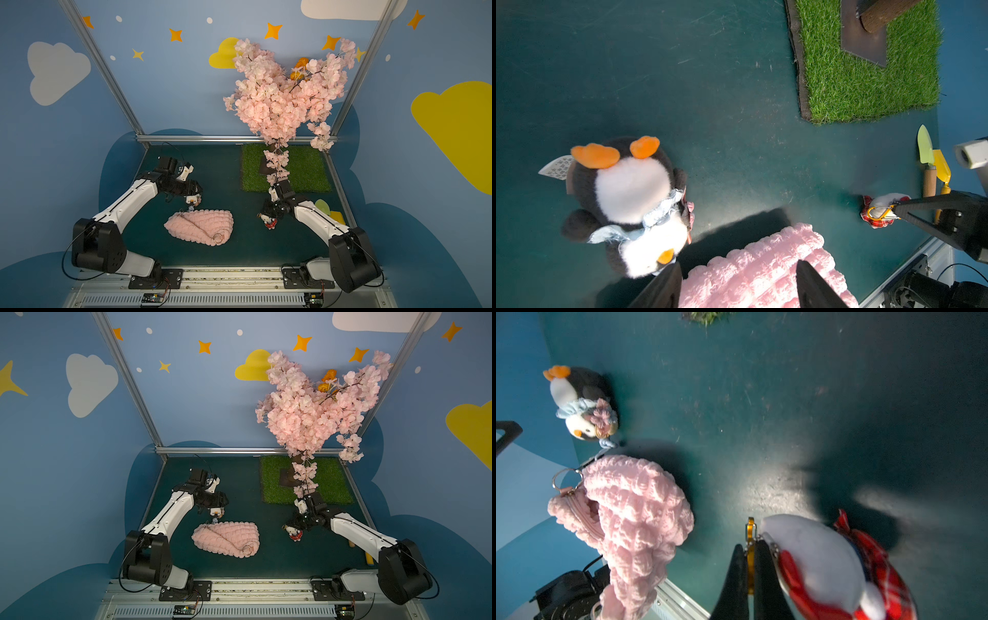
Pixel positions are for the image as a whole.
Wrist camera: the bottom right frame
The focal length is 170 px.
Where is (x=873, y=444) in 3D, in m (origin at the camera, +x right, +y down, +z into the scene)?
(0.083, -0.008, 0.108)

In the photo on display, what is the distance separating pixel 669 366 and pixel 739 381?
0.335ft

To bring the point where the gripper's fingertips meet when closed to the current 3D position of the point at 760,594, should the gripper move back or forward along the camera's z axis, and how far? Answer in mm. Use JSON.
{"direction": "back", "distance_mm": 35}

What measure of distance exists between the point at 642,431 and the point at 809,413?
9.75 inches

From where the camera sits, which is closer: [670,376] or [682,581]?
[670,376]

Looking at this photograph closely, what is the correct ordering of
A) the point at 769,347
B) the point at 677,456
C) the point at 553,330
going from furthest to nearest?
1. the point at 553,330
2. the point at 677,456
3. the point at 769,347

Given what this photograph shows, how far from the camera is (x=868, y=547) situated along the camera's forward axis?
0.104 m

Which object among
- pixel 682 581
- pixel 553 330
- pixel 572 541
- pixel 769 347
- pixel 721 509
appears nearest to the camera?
pixel 769 347

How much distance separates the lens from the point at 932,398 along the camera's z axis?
90 millimetres

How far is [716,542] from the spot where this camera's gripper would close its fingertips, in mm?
140

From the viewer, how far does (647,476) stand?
0.203 m

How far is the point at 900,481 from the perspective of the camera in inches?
4.11

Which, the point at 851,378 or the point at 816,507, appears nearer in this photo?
the point at 851,378

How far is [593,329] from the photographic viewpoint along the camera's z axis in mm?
291

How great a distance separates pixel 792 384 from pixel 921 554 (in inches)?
5.17

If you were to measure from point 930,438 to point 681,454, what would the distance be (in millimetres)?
225

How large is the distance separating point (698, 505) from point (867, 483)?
0.602ft

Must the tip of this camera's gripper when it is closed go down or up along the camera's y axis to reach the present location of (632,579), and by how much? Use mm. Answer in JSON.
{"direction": "down", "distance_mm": 68}

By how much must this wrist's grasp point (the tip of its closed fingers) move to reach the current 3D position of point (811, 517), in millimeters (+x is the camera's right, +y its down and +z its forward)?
(57, -6, 46)

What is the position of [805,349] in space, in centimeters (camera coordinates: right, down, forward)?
(4.4, -7.1, 11.9)

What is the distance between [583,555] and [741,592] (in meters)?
0.879

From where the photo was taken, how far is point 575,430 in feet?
0.921

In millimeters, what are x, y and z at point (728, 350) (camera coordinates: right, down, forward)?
(-12, -90, 153)

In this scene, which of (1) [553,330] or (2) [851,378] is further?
(1) [553,330]

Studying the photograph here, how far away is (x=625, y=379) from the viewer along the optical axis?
265mm

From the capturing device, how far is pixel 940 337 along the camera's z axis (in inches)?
3.33

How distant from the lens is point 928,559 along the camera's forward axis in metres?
0.104
